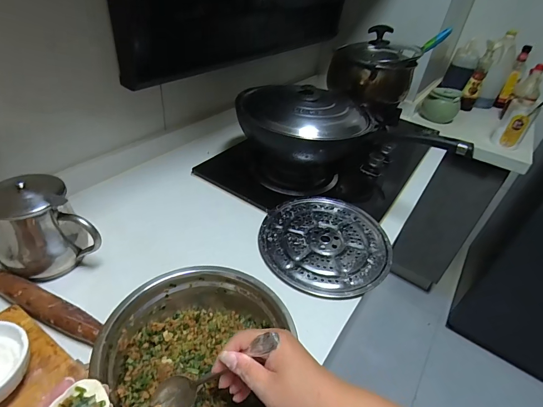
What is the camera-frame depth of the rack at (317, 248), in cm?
64.1
